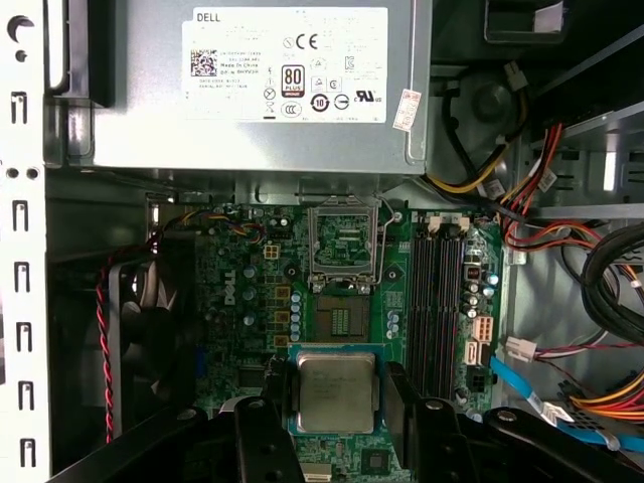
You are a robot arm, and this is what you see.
Q1. Can you tell how far point (417, 118) is from the camera?
A) 25.0cm
B) 15.1cm
A1. B

Q2. how much further back is point (245, 247) compared to point (605, 209)
A) 20.5cm
B) 9.5cm
A2. B

Q3. Tell me the distance between point (559, 321) and point (417, 118).
A) 24.9cm
B) 48.1cm
A3. A

